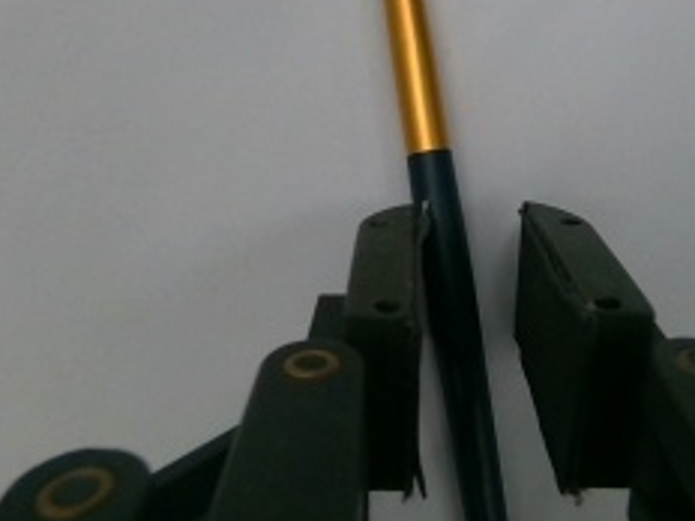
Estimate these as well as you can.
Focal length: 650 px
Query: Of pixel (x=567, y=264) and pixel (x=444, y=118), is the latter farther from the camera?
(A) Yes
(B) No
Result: (A)
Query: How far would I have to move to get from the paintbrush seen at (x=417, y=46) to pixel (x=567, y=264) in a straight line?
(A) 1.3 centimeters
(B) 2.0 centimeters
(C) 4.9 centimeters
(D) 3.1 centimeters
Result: (C)
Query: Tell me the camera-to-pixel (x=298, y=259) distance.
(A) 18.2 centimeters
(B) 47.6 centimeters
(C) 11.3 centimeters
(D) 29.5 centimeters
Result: (C)
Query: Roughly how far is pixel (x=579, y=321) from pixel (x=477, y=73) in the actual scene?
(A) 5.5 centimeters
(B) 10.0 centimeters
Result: (A)
